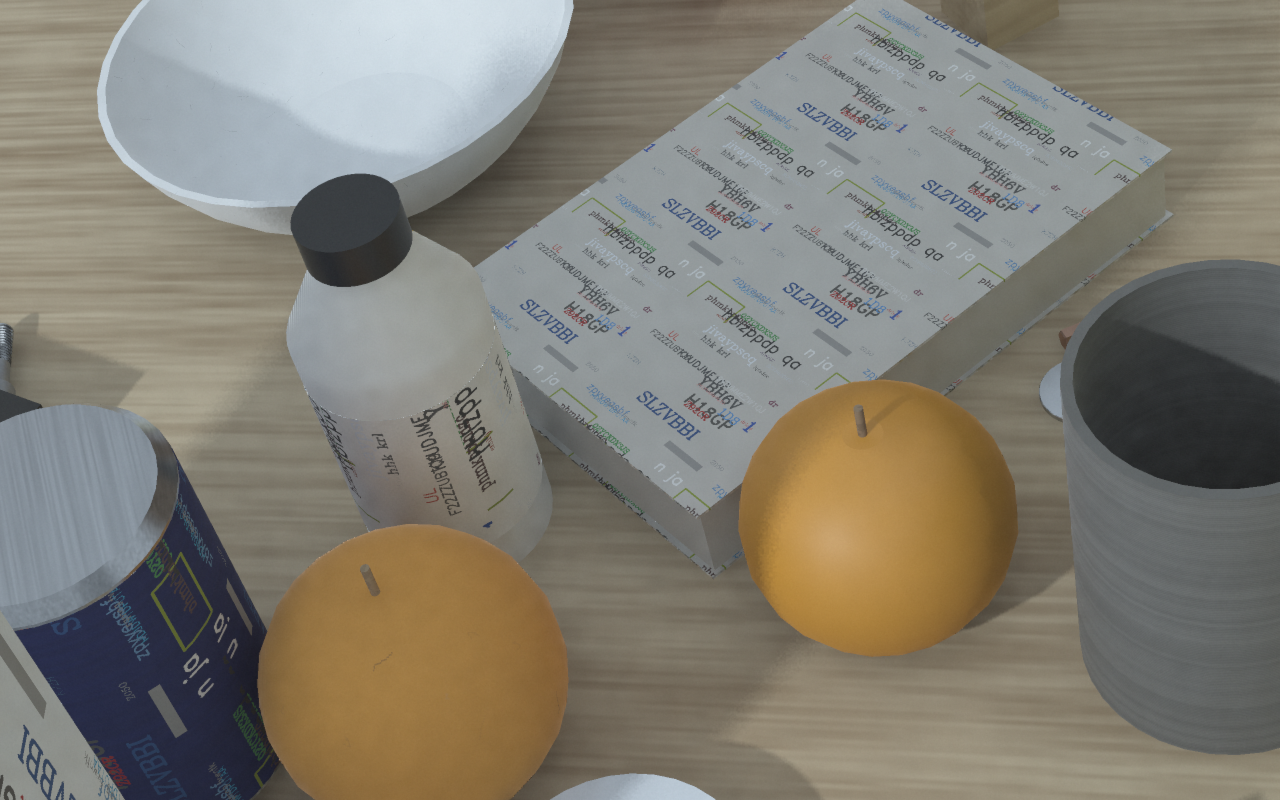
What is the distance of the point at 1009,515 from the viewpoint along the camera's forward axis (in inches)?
23.66

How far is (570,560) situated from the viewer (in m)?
0.674

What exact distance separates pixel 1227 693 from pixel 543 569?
0.206m

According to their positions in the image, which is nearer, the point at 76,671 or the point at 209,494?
the point at 76,671

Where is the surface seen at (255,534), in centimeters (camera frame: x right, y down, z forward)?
(-11.9, 4.2, 70.5)

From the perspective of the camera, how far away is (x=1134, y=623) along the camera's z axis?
0.564 metres

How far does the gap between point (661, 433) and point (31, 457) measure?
0.180 m

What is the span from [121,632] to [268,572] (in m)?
0.127

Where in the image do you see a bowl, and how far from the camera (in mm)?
(322,96), 839 mm

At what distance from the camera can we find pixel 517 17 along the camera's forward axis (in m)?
0.817

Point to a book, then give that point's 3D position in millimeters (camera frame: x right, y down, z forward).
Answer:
(809,255), at (52, -45, 700)

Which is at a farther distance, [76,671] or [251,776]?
[251,776]

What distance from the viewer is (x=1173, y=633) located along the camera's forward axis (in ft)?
1.828

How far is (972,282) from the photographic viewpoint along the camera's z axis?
67.9cm

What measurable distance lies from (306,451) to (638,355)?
117 millimetres

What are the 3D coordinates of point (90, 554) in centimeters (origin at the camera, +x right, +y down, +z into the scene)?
(-13.6, 3.8, 56.1)

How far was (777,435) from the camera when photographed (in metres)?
0.608

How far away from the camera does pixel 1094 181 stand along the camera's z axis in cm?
69.8

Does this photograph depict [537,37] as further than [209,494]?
Yes
